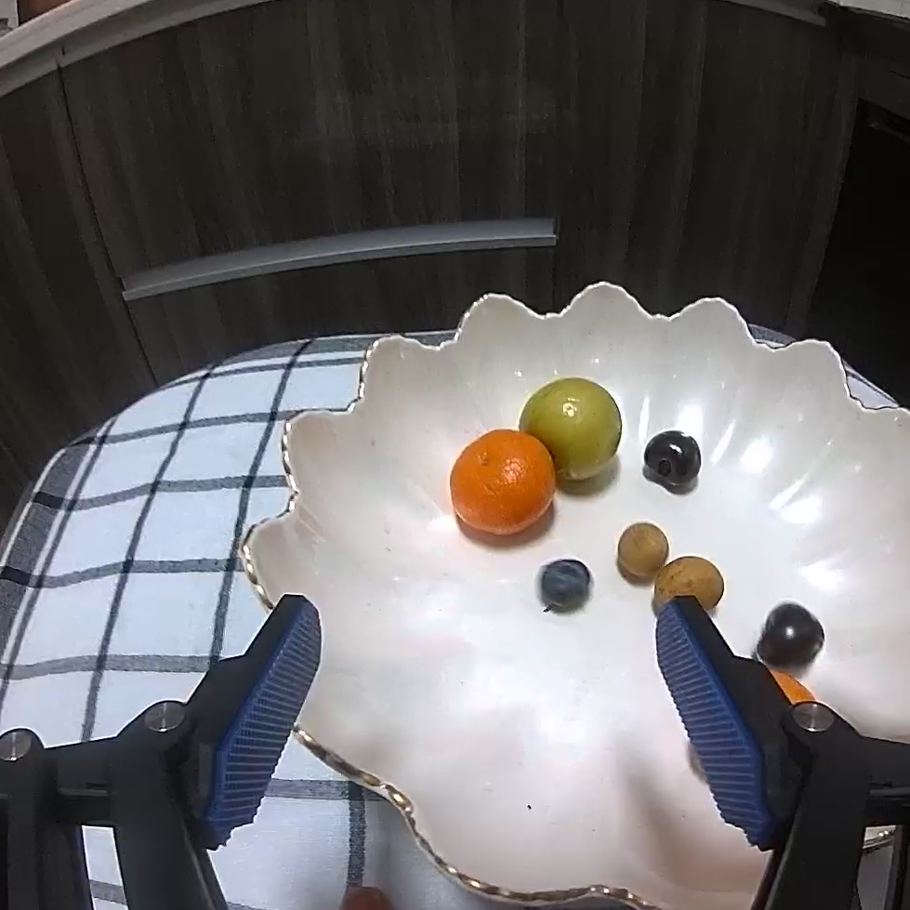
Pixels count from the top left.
- width check, the green fruit vs 0.8 inches: is it wider
Return a boolean.
- true
- How far does the blueberry near x=672, y=457 lie from the point of view of this shot? Roughly is fine.
- 10 inches
- Which has the larger distance to the camera, the white scalloped bowl or the checked cloth?
- the checked cloth
- how far away is the green fruit from the camera in this shot
Roughly is fine.
- 10 inches
